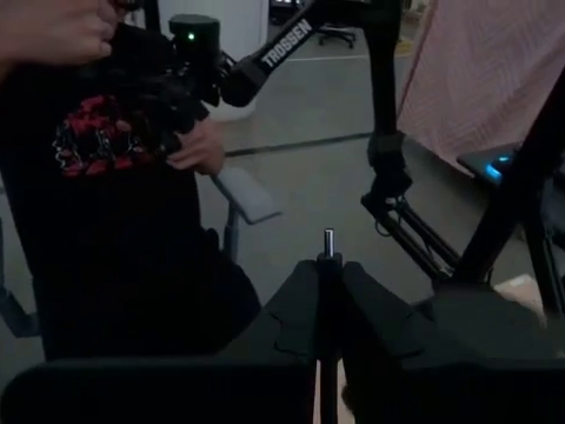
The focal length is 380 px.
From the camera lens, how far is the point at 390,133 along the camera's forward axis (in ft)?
2.25

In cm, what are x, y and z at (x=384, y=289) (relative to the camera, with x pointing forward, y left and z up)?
(8.5, -2.3, -1.7)

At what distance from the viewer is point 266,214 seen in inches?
35.72

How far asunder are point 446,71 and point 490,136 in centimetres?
46.0

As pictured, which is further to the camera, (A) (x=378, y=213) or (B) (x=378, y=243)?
(B) (x=378, y=243)

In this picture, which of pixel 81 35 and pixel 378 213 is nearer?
pixel 81 35

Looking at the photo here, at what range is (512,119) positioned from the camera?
1.97 metres

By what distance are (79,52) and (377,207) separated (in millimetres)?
576

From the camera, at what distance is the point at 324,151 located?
2534 mm

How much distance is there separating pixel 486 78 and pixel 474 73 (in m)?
0.07

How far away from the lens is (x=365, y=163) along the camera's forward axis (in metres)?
2.47

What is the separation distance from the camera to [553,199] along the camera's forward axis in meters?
0.84

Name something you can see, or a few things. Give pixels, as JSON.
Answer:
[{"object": "person", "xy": [101, 177]}]

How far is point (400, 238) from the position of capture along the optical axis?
0.72 meters

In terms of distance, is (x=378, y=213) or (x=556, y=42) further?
(x=556, y=42)

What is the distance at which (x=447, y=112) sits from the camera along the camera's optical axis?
7.525 ft

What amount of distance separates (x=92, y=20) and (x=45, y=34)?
48 millimetres

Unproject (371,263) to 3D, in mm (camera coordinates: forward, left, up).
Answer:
(1782, -418, -240)
